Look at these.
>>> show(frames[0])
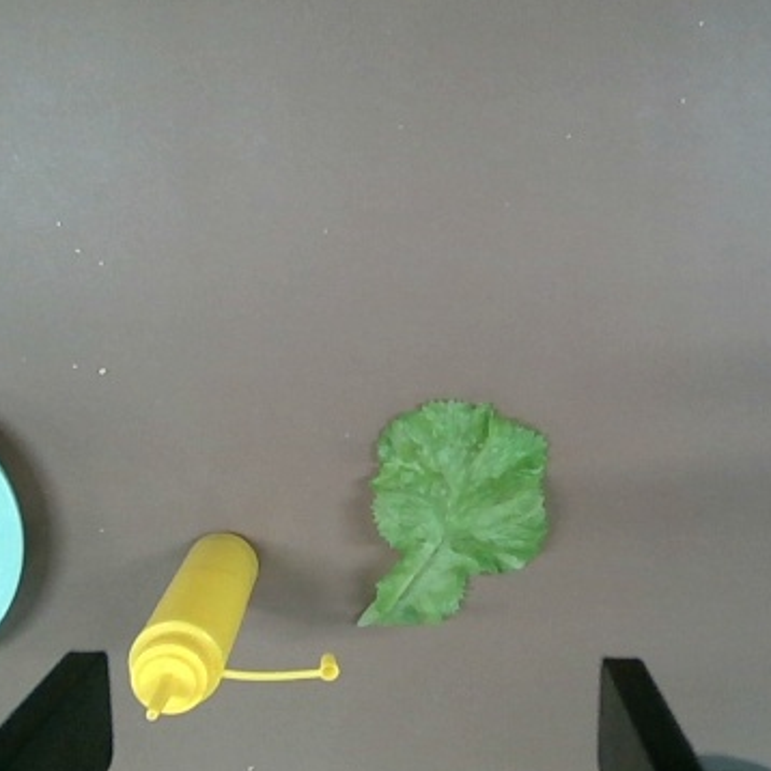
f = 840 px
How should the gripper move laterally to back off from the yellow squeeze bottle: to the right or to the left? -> right
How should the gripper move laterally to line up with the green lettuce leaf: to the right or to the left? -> right
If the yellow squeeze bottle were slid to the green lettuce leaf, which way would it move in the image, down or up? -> up
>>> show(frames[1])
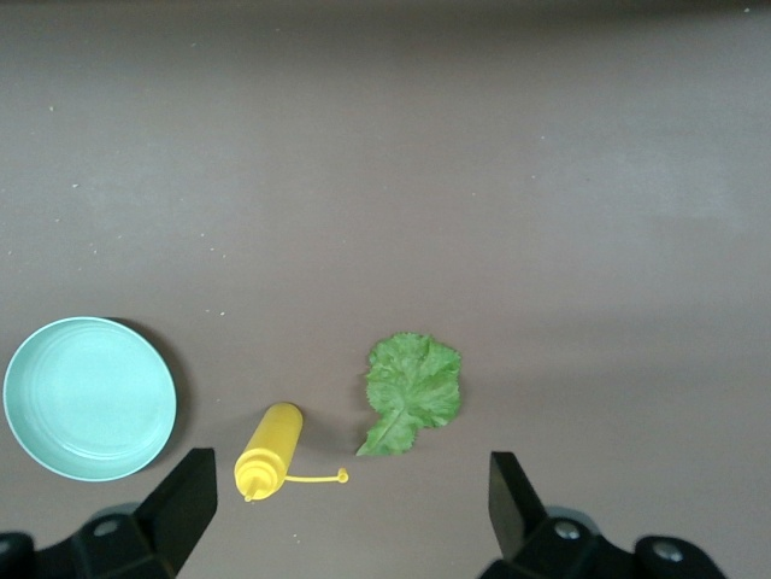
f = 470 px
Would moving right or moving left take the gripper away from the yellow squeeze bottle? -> right
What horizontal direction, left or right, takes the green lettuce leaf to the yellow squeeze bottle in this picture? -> left
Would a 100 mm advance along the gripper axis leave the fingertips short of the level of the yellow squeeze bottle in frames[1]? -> Yes.
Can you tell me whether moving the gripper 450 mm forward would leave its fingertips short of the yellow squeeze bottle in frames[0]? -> No.
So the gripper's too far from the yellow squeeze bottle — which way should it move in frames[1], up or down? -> down
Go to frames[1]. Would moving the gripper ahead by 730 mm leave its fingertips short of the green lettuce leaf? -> No.
